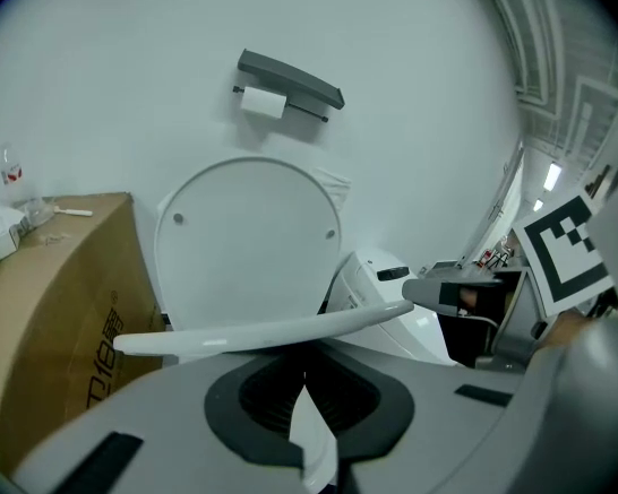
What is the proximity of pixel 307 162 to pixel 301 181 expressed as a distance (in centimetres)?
32.4

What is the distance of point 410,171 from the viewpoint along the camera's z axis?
74.4 centimetres

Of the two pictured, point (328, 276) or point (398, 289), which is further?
point (398, 289)

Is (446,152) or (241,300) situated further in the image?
(446,152)

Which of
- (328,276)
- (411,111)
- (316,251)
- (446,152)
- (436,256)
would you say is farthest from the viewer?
(436,256)

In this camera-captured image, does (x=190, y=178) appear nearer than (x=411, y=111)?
Yes

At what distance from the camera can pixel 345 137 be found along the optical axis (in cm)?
54.1

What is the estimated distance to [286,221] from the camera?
298 mm

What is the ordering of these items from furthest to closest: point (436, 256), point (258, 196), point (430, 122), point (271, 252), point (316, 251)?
point (436, 256), point (430, 122), point (316, 251), point (271, 252), point (258, 196)

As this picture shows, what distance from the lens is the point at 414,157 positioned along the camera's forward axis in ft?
2.31

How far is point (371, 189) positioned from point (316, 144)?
1.082 feet

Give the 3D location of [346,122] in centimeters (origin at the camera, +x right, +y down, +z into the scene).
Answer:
(13.2, -42.5, 51.0)

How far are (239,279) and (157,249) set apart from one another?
0.15 meters

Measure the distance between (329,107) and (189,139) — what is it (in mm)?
430

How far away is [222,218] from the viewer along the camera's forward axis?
0.818 ft

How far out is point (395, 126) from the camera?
1.886 feet

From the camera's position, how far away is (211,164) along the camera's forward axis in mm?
209

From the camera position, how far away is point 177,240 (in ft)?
0.76

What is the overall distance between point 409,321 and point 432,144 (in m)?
0.85

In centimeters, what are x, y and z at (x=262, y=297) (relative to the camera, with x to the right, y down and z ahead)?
(-10.2, 11.1, 35.6)

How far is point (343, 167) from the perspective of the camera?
1.998 feet

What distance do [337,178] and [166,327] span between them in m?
0.99

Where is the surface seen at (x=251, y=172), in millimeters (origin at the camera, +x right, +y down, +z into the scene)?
(-84, -113, 238)
